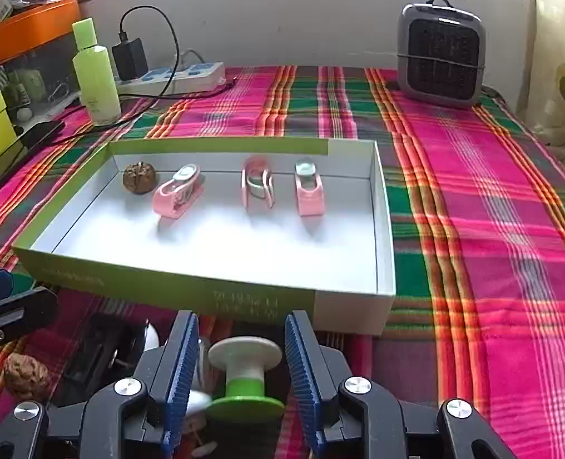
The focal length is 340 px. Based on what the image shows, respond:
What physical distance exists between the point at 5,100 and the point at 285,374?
0.73 m

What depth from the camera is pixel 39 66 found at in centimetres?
48.4

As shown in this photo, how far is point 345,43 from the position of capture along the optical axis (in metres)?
0.58

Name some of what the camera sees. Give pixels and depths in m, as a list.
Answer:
- green spool (245, 380): 0.135 m

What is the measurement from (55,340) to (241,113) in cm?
32.1

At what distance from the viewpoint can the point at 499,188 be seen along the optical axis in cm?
26.7

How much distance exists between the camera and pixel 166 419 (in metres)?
0.07

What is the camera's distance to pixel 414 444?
0.219 feet

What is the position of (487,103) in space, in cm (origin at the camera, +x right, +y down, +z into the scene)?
(32.0, -19.0, 43.0)

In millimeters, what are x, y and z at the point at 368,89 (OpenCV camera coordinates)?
(126, -198, 448)

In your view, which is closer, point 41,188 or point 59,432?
point 59,432

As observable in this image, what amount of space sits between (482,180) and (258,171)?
20.4cm

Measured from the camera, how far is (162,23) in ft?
1.89

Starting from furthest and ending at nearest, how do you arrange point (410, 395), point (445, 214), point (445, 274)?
point (445, 214) → point (445, 274) → point (410, 395)

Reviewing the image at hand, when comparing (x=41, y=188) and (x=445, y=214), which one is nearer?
(x=445, y=214)

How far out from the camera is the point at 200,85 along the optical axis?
1.526 feet

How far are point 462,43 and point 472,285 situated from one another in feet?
1.05

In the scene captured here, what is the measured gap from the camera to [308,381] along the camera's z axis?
83 mm
